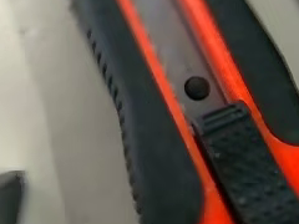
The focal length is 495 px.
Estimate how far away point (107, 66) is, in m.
0.096
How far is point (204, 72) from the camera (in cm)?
9.5
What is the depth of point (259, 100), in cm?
9.3
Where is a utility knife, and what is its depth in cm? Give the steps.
Position in the image: (207, 138)
Edges: (125, 152), (297, 91)
Size in pixels = √((297 − 125)² + (152 − 91)²) = 182 px
Physical size ≈ 3.5 cm
Distance = focal length × physical size ÷ size in pixels = 495 × 3.5 ÷ 182 = 9.5 cm
